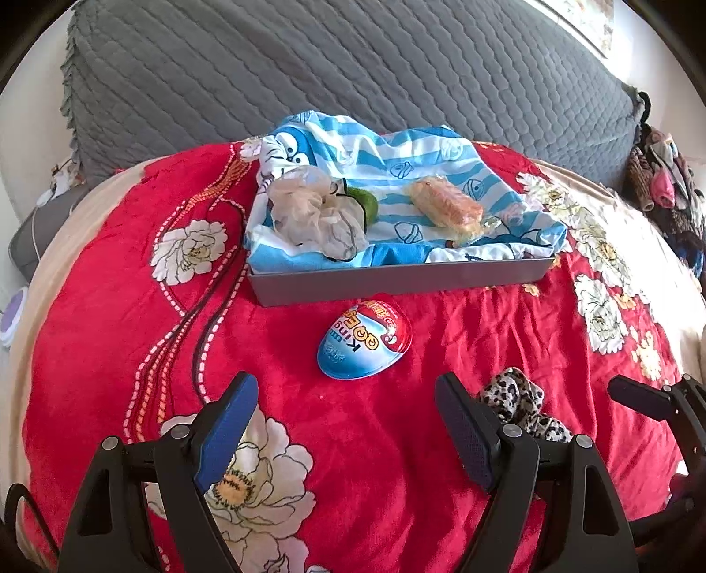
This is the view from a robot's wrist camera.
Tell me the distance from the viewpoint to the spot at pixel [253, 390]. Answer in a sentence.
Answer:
The range from the camera to the spot at pixel [253, 390] is 11 cm.
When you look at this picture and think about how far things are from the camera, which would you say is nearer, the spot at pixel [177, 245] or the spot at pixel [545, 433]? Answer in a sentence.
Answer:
Looking at the spot at pixel [177, 245] and the spot at pixel [545, 433], the camera sits closer to the spot at pixel [545, 433].
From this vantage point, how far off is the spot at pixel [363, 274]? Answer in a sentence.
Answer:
The z-distance from the camera to the spot at pixel [363, 274] is 21 cm.
